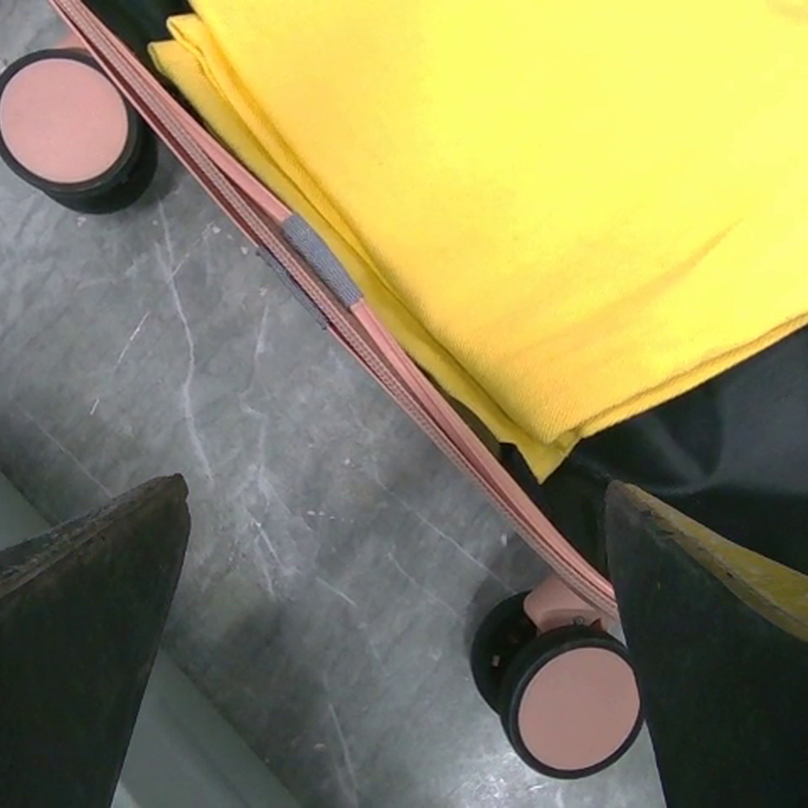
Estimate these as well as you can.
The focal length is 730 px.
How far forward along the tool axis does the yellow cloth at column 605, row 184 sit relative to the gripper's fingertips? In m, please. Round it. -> 0.16 m
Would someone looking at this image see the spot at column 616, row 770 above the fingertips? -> no
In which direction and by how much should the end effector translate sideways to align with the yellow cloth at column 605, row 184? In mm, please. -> right 73 mm
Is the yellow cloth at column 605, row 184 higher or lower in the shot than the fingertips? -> higher
